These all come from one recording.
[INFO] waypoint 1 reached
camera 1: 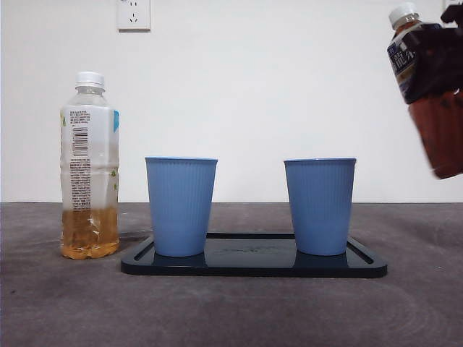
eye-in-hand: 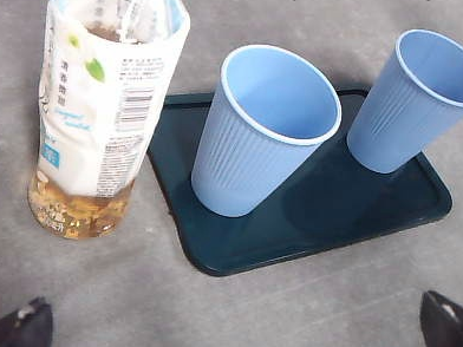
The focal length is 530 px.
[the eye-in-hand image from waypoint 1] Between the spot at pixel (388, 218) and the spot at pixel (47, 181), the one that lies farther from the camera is the spot at pixel (388, 218).
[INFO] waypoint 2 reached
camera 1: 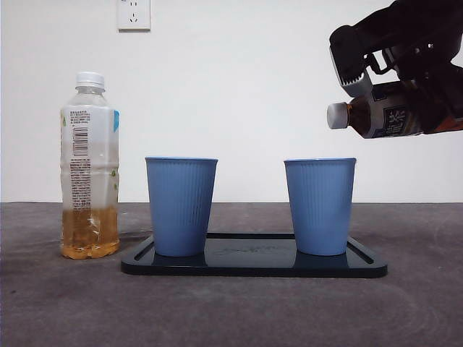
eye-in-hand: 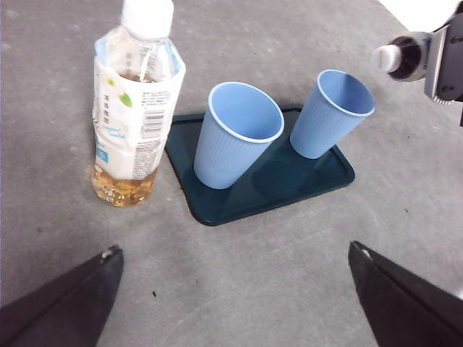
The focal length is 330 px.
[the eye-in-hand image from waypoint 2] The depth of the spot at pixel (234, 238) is 37.5 cm.
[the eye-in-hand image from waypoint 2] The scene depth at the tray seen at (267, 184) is 43.5 cm.
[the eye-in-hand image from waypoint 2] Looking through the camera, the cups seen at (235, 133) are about 30.9 cm away.
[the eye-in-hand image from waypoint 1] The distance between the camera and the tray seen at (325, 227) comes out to 43.2 cm.
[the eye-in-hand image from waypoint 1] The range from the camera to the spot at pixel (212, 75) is 49.6 cm.
